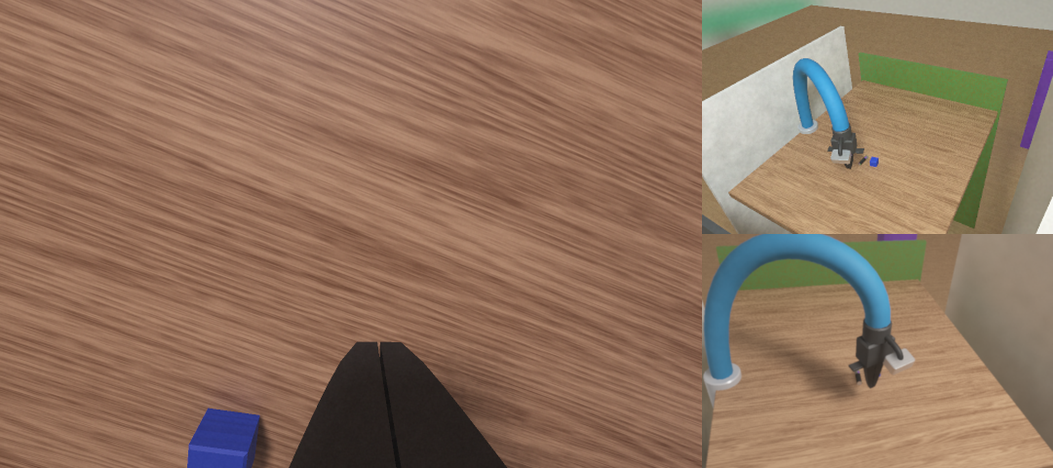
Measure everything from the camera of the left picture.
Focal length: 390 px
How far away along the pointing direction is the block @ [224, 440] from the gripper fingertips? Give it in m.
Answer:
approx. 0.041 m
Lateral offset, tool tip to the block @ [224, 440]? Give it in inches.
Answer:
2.7 in to the left
